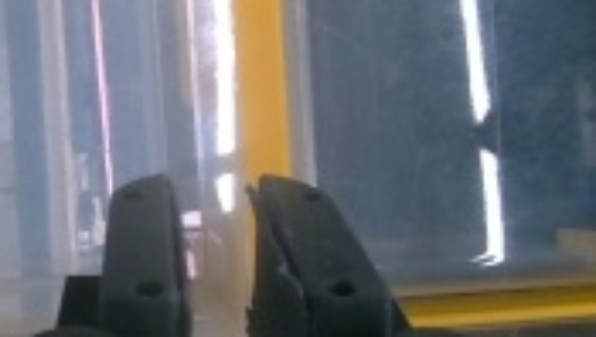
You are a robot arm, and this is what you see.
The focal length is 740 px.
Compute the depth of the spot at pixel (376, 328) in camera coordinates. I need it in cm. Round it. Its depth is about 8cm.
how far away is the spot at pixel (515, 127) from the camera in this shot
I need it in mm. It's roughly 145mm from the lens.
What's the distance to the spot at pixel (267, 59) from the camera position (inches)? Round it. Roughly 5in.
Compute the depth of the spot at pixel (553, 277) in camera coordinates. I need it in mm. 142mm, roughly.
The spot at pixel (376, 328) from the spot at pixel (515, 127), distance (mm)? My estimate is 76mm.
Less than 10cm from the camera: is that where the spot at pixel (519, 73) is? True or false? false
